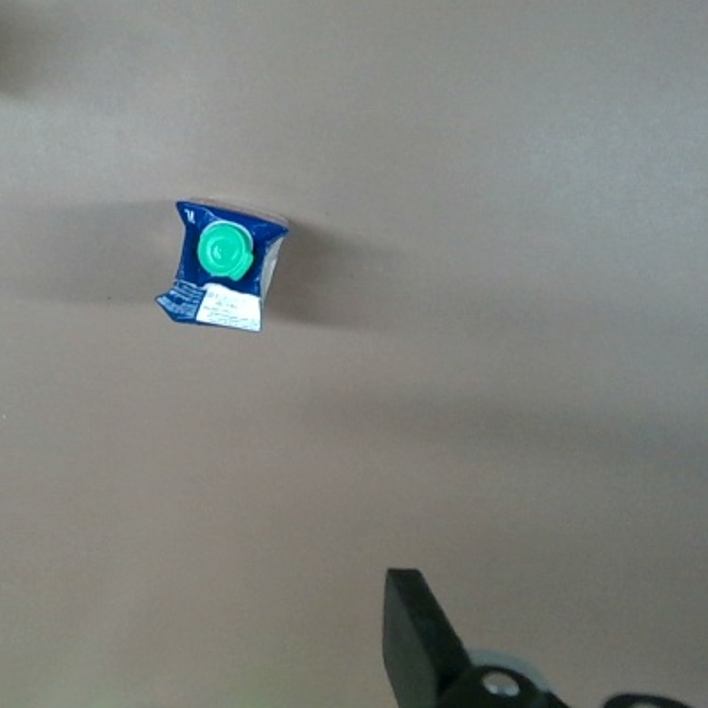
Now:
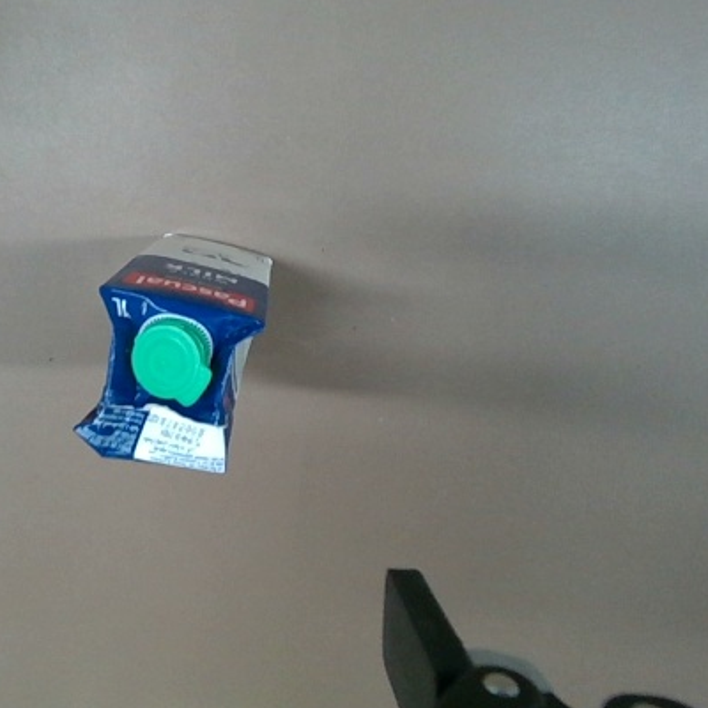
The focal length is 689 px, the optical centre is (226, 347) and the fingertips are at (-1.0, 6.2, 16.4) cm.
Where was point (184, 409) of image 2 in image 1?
[233, 284]
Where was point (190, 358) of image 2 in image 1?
[238, 247]
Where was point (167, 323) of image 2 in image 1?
[222, 226]
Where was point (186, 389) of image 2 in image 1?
[235, 268]
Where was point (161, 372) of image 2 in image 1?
[218, 258]
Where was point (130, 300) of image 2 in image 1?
[196, 211]
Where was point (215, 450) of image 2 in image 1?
[253, 314]
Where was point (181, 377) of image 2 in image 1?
[232, 260]
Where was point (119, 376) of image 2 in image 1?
[188, 262]
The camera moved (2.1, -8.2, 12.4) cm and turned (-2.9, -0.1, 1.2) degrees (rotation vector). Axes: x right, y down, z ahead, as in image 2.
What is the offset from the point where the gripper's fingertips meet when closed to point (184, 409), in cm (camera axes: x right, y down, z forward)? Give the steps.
Match in image 1: (233, 284)
Lens distortion: small
Without the rotation = (233, 284) rotated by (2.9, 0.1, -1.2) degrees = (233, 248)
Parallax in y = 248 - 409 = -161 px
Pixels from centre = 248 - 347 = -99 px
Depth = (focal length * move down - pixels from centre * move ahead) / parallax = (689 * (-8.2) - (-99) * 12.4) / (-161) = (-5649.8 - (-1227.6)) / (-161) = -4422.2 / (-161) = 27.5 cm
Right of the camera = (x - centre x) * depth / focal length = (184 - 226) * 27.5 / 689 = -1.7 cm
Down from the camera = (y - centre y) * depth / focal length = (409 - 347) * 27.5 / 689 = 2.5 cm
From the fingertips = (right, down, depth) - fingertips = (-1.7, 2.5, 27.5) - (-1.0, 6.2, 16.4) = (-0.7, -3.7, 11.1) cm
Between the fingers? no
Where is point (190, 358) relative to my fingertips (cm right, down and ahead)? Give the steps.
Match in image 1: (238, 247)
Lens distortion: small
Without the rotation = (238, 247) rotated by (2.9, 0.1, -1.2) degrees = (237, 211)
Parallax in y = 211 - 358 = -147 px
Pixels from centre = 211 - 347 = -136 px
Depth = (focal length * move down - pixels from centre * move ahead) / parallax = (689 * (-8.2) - (-136) * 12.4) / (-147) = (-5649.8 - (-1686.4)) / (-147) = -3963.4 / (-147) = 27.0 cm
Right of the camera = (x - centre x) * depth / focal length = (190 - 226) * 27.0 / 689 = -1.4 cm
Down from the camera = (y - centre y) * depth / focal length = (358 - 347) * 27.0 / 689 = 0.4 cm
From the fingertips = (right, down, depth) - fingertips = (-1.4, 0.4, 27.0) - (-1.0, 6.2, 16.4) = (-0.4, -5.8, 10.6) cm
Between the fingers? no
